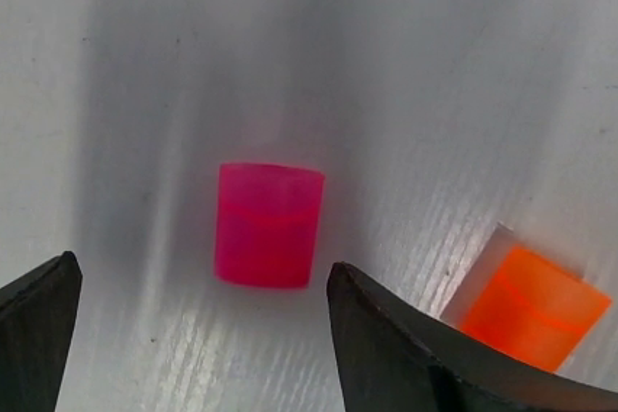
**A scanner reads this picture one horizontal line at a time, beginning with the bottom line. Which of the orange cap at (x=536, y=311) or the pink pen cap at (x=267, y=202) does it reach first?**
the orange cap

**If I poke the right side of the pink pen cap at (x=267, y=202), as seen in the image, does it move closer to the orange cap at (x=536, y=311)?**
no

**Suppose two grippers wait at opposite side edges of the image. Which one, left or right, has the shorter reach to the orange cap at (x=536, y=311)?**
right

